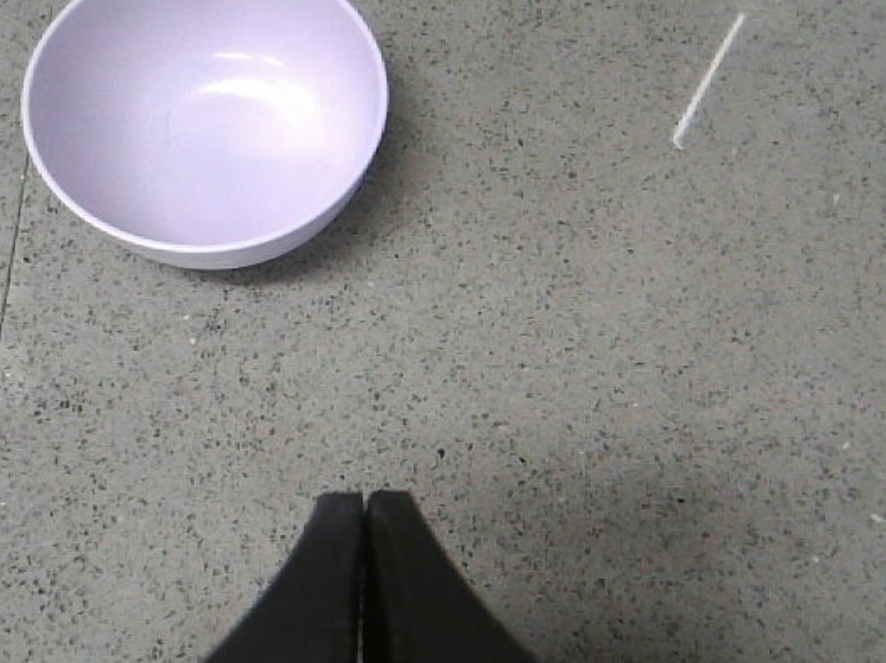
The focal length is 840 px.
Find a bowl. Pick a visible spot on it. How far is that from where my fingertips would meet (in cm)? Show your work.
Where the fingertips would meet: pixel (366, 554), depth ≈ 12.0 cm
Bowl: pixel (205, 102), depth ≈ 35.8 cm
Ahead = object depth − fingertip depth = 35.8 − 12.0 = 23.8 cm
Right of the fingertips ≈ -6.9 cm
Down from the fingertips ≈ -13.4 cm
Total distance = √(ahead² + right² + down²) = √(23.8² + (-6.9)² + (-13.4)²) = 28.2 cm
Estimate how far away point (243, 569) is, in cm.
30.3
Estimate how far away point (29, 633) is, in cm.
29.4
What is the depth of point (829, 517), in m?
0.314
